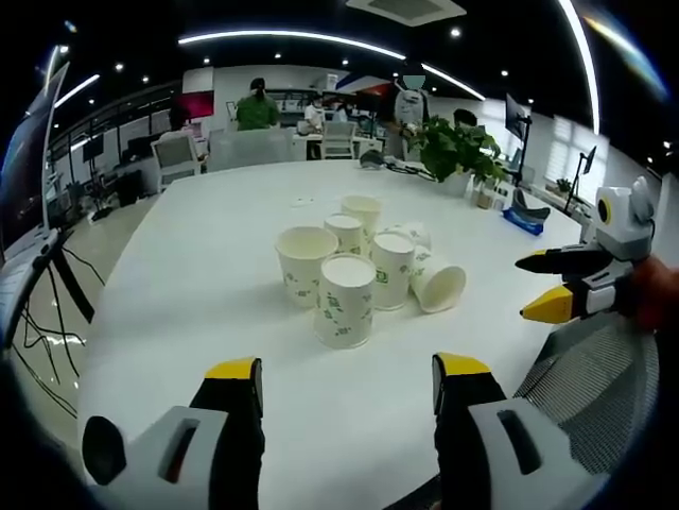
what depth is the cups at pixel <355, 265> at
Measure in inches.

Roughly 8.9 inches.

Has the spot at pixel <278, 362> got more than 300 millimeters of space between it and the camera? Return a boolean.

false

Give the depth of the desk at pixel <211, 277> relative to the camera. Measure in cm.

30.9 centimeters from the camera.

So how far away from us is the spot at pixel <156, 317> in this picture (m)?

I'd estimate 0.224 meters.

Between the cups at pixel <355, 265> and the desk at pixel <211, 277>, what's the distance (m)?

0.238 meters

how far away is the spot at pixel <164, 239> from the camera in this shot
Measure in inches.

15.2 inches from the camera.

